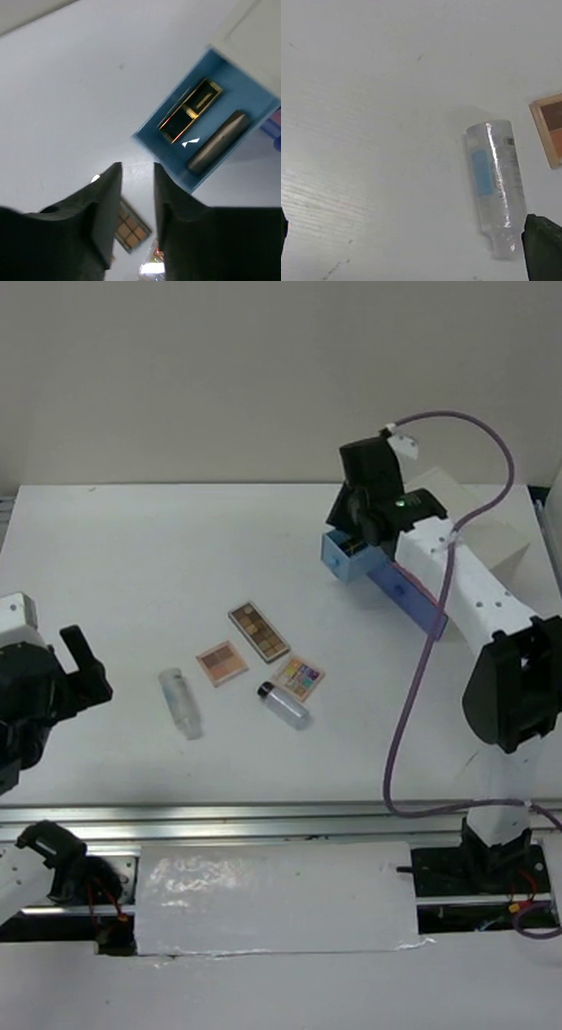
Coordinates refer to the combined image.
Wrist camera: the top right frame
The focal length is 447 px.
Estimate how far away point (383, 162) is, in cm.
39.7
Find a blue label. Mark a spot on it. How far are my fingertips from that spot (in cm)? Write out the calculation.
Where the fingertips would meet: pixel (401, 221), depth ≈ 14.9 cm
Blue label: pixel (482, 171), depth ≈ 38.6 cm
Forward = object depth - fingertip depth = 38.6 - 14.9 = 23.7 cm
Right of the fingertips ≈ 6.0 cm
Down from the fingertips ≈ -1.7 cm
Distance = √(forward² + right² + down²) = √(23.7² + 6.0² + (-1.7)²) = 24.5 cm
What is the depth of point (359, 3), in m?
0.418
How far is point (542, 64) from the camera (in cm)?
44.4
